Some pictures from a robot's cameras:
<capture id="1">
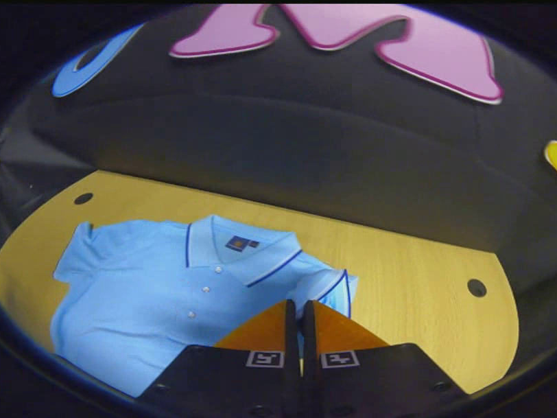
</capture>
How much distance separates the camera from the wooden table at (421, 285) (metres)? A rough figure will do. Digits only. 0.25
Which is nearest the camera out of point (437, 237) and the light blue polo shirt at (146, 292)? light blue polo shirt at (146, 292)
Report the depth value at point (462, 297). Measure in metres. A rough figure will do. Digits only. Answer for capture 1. 0.21
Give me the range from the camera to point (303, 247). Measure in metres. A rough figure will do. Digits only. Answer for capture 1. 0.31
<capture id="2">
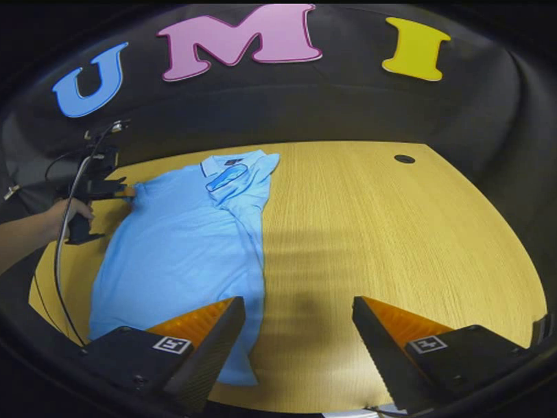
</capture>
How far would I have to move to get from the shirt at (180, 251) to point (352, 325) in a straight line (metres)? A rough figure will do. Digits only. 0.28
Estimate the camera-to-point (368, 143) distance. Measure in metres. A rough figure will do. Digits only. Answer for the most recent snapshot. 0.53
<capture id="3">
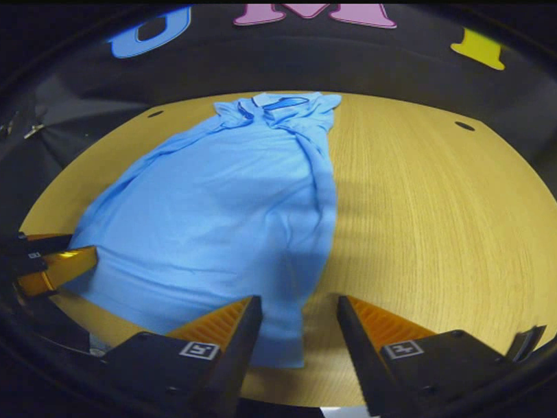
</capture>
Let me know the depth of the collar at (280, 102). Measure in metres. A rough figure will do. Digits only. 0.35
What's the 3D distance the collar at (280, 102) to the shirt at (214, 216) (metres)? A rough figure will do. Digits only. 0.29
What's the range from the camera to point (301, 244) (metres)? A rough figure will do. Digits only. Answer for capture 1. 0.32
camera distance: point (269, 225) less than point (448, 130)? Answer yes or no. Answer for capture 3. yes
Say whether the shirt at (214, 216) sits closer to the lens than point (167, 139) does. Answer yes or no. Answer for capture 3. yes
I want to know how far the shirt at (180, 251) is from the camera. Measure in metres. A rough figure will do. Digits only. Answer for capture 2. 0.31
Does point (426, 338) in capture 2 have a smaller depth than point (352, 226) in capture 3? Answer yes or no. yes
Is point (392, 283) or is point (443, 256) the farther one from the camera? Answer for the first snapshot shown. point (443, 256)
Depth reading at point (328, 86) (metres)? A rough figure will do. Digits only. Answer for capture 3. 0.48
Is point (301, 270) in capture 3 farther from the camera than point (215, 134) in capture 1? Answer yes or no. no
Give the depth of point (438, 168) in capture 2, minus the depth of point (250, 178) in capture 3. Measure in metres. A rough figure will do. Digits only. 0.17
